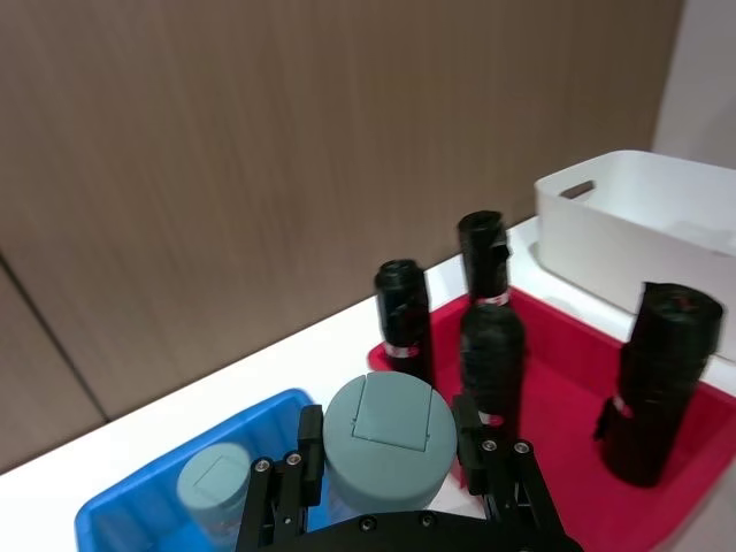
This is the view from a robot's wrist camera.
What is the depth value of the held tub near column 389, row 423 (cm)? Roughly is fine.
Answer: Around 17 centimeters.
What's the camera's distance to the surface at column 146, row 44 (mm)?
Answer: Around 359 millimeters.
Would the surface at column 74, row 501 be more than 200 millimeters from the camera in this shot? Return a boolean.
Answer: True
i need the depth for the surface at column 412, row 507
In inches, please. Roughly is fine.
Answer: Around 6 inches.
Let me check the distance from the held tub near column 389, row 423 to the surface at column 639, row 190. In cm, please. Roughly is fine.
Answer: Around 63 centimeters.
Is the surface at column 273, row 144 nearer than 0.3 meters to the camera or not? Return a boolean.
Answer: False
